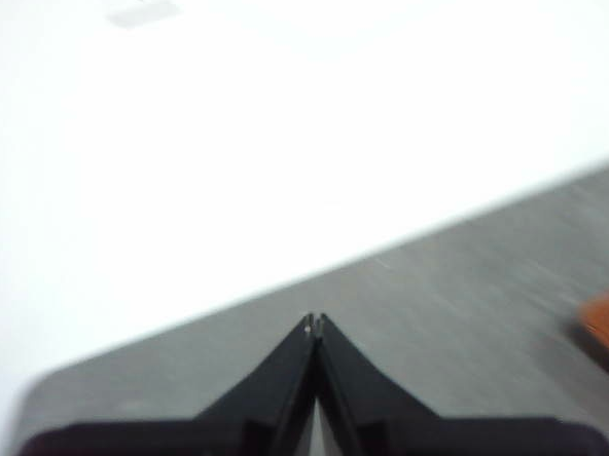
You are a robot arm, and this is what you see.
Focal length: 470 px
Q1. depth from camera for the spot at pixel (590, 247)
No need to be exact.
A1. about 30 inches

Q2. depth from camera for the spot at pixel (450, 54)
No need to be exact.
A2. about 30 inches

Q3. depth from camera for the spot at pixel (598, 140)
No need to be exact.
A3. about 37 inches

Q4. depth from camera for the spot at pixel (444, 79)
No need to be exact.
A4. about 31 inches

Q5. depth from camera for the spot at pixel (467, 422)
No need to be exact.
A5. about 2 inches

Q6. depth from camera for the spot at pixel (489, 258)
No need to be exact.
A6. about 31 inches

